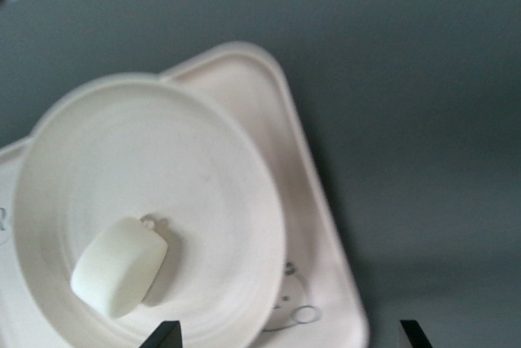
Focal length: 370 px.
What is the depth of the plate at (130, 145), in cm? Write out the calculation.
True span ≈ 18.4 cm
Edges: (14, 206), (284, 240)
Apparent span = sqrt((284 - 14)^2 + (240 - 206)^2) = 272 px
Distance from the camera = focal length * true span / apparent span = 370 * 18.4 / 272 = 25.0 cm
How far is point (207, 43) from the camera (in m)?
0.24
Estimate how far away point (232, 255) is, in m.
0.25
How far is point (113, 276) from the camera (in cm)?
22.2
